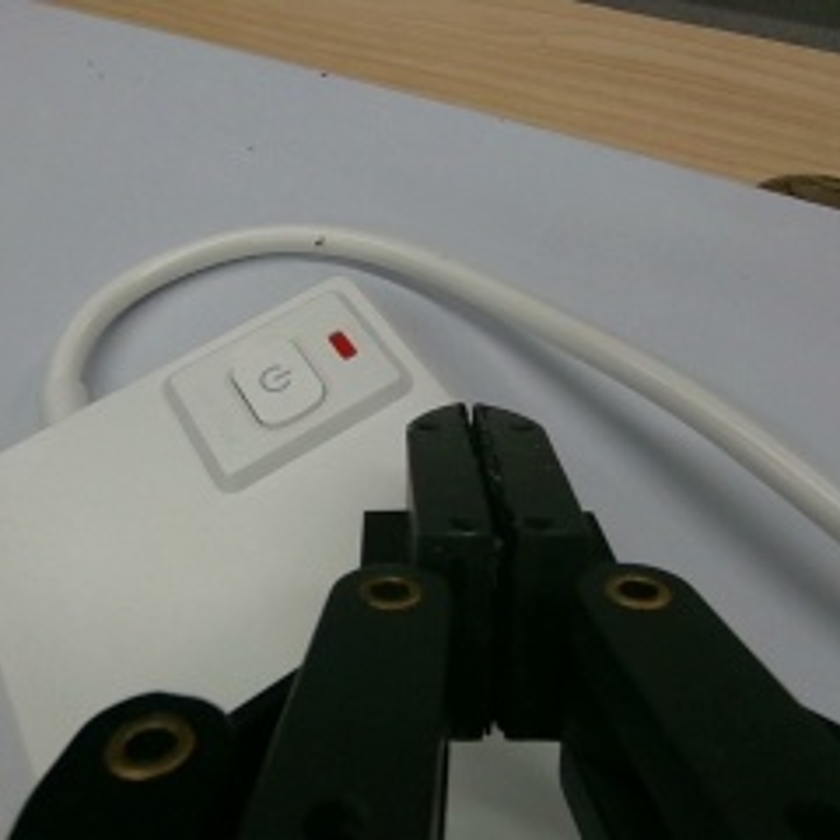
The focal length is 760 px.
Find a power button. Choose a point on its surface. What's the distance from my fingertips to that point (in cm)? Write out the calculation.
Where the fingertips would meet: pixel (464, 464), depth ≈ 11.2 cm
Power button: pixel (274, 376), depth ≈ 13.7 cm
Forward = object depth - fingertip depth = 13.7 - 11.2 = 2.5 cm
Right of the fingertips ≈ -3.2 cm
Down from the fingertips ≈ -1.4 cm
Distance = √(forward² + right² + down²) = √(2.5² + (-3.2)² + (-1.4)²) = 4.3 cm
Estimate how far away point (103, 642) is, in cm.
11.5
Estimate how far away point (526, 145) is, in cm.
20.5
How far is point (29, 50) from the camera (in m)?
0.250
